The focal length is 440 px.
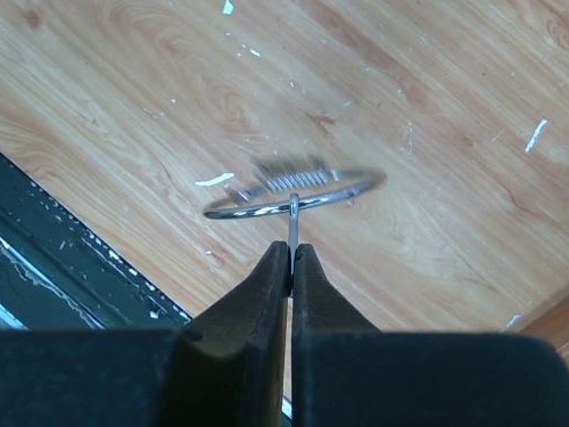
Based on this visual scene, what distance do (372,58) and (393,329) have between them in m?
0.215

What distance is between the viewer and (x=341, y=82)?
334 millimetres

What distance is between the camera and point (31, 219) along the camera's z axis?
1.365ft

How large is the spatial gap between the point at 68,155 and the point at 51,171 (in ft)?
0.076

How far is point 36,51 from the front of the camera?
38.6 cm

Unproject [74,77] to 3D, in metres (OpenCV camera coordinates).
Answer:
(-0.179, -0.116, 0.383)

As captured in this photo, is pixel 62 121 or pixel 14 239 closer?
pixel 62 121

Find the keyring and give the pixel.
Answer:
[294,198]

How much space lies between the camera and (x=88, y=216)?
403mm

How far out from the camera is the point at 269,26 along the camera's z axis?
339mm

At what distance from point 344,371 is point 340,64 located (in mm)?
328

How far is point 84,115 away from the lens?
1.268 feet

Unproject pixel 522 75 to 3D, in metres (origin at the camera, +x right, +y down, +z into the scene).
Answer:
(0.173, -0.100, 0.305)

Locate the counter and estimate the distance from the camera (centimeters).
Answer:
(178, 50), 35.9 centimeters

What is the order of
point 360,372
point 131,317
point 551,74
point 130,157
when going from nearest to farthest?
point 360,372
point 551,74
point 130,157
point 131,317

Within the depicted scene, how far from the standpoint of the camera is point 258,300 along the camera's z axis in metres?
0.095

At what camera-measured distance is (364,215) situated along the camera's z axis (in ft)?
1.143

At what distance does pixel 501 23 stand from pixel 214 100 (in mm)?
224
